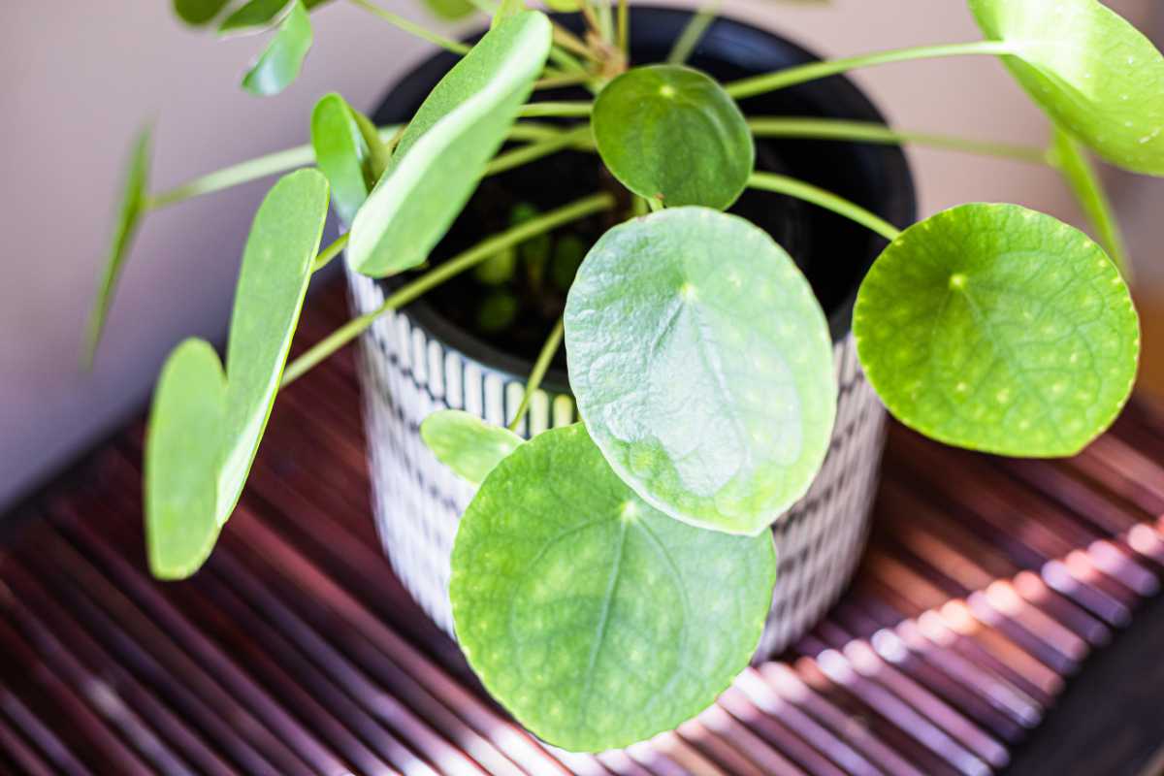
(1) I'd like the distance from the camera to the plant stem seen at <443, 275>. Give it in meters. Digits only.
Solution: 0.463
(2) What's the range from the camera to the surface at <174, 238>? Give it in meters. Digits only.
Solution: 0.590
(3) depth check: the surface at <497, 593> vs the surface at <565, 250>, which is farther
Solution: surface at <565, 250>
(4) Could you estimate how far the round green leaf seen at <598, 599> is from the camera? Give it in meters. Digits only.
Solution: 0.407
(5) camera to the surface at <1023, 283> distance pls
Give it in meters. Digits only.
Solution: 0.412
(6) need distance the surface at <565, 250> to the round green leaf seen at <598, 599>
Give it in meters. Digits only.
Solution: 0.154
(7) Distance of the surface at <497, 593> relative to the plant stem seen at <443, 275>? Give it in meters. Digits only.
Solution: 0.093
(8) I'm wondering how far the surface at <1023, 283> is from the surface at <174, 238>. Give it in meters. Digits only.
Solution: 0.283
